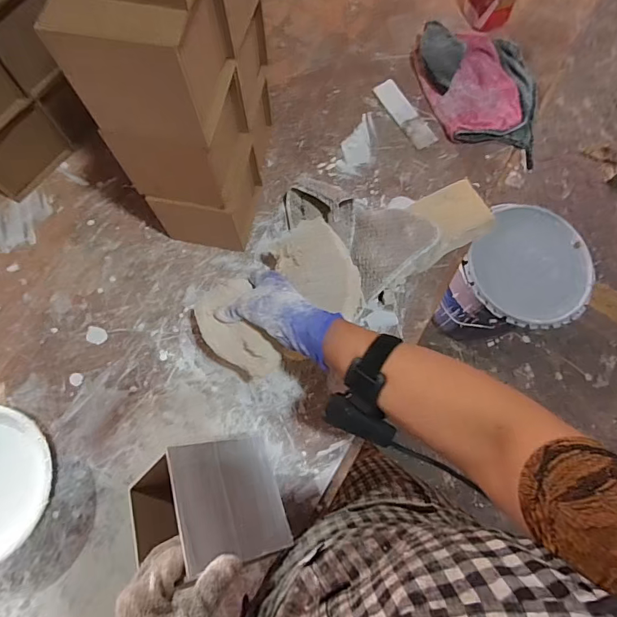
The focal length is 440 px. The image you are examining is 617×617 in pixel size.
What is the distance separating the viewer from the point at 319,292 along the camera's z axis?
1.684 feet

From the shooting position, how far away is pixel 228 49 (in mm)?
431

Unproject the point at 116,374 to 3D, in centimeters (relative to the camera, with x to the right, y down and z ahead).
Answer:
(-25.2, 8.6, 57.5)

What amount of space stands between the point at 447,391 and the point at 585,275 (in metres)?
0.860

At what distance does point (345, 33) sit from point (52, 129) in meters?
0.490

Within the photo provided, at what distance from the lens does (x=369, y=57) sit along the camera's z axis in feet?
2.385

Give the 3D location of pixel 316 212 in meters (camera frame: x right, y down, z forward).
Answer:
(0.011, -0.135, 0.617)

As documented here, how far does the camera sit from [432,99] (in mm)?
696

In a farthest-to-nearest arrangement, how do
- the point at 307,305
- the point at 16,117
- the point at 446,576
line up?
the point at 16,117
the point at 307,305
the point at 446,576

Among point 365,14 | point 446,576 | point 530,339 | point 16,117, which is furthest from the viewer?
point 530,339

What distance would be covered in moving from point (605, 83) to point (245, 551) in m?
1.967

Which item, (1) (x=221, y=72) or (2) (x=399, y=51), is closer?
(1) (x=221, y=72)

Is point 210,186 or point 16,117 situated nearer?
point 210,186

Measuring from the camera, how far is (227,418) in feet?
1.832

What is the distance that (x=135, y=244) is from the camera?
629 mm

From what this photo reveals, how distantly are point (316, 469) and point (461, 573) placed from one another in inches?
12.80

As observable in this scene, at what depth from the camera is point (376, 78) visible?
0.713m

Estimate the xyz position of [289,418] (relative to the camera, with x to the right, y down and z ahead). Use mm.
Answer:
(-24, 140, 557)

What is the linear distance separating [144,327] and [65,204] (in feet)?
0.761

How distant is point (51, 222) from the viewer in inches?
25.06

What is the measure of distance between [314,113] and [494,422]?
561mm

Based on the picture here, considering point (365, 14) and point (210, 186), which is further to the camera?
point (365, 14)

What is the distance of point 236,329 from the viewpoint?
48.2cm
